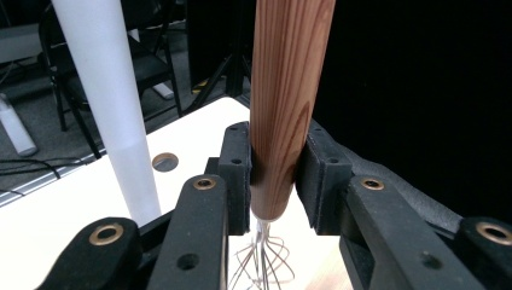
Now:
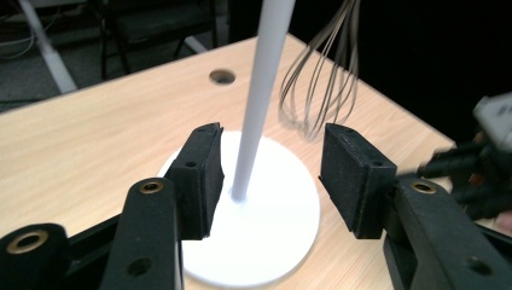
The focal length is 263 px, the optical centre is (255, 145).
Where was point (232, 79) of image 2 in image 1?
[175, 163]
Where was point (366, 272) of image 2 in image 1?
out of view
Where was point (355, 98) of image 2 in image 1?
hidden
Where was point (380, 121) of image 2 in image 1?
hidden
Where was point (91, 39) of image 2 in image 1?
[49, 88]
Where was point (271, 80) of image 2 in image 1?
hidden
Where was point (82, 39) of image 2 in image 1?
[40, 89]
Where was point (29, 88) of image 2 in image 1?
out of view
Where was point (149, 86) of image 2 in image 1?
[88, 185]
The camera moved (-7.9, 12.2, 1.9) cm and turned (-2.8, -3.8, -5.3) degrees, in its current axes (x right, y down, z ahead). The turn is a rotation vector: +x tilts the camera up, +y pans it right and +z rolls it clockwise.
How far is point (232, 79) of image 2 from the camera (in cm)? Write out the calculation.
Same point in image 1: (175, 163)
Lens distortion: small
Corrected for the turn = (175, 163) rotated by (2.8, 3.8, 5.3) degrees = (193, 143)
Shift in y = 143 − 79 = 64 px
Pixels from centre = 143 − 145 = -2 px
Depth = (focal length × move down − pixels from centre × move ahead) ÷ shift = (263 × 12.2 − (-2) × 1.9) ÷ 64 = (3208.6 − (-3.8)) ÷ 64 = 3212.4 ÷ 64 = 50.2 cm
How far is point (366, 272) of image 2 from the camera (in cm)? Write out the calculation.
Same point in image 1: out of view, so can't triangulate
Depth ≈ 30.2 cm
